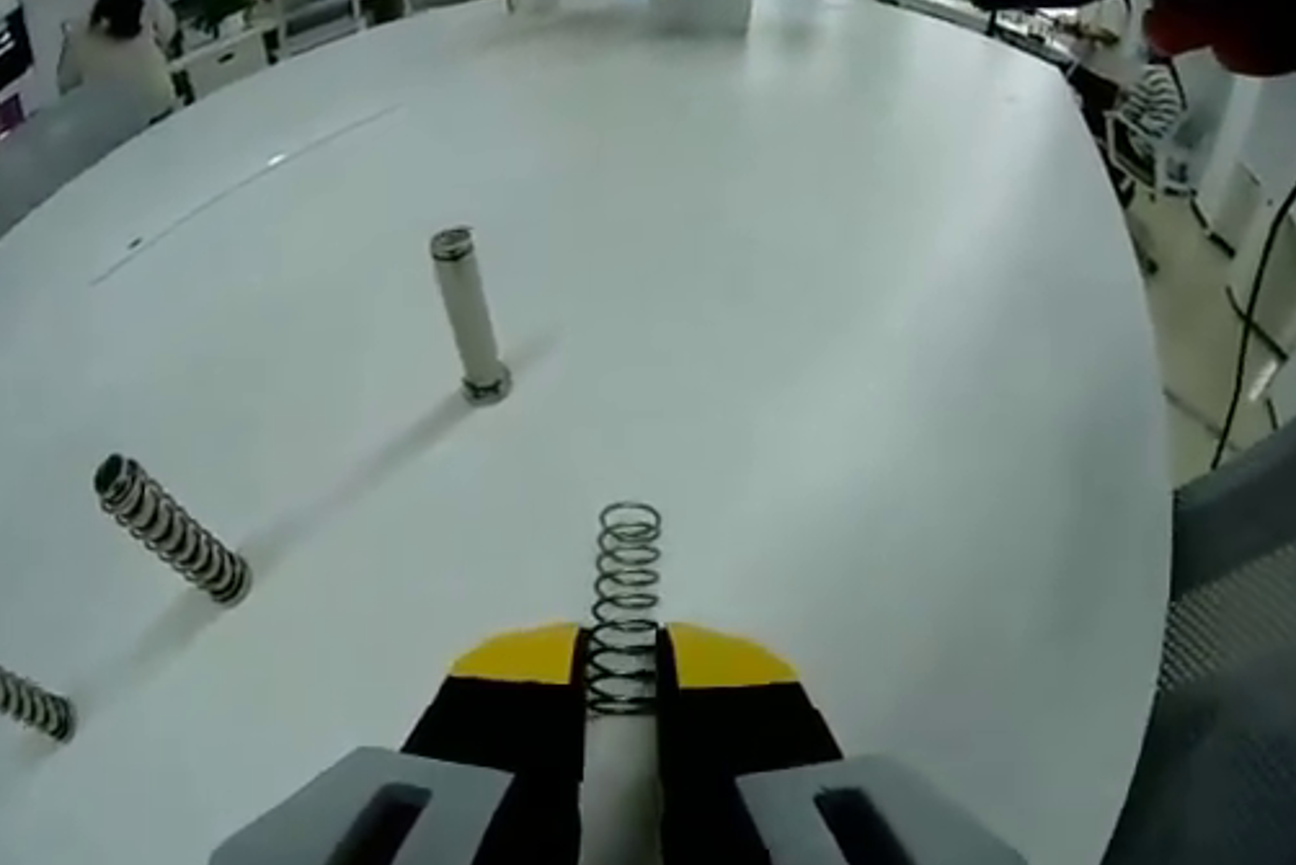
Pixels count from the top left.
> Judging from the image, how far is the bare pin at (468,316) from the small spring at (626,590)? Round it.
About 9 cm
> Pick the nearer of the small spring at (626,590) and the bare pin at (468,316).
The small spring
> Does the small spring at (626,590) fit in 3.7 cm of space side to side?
Yes
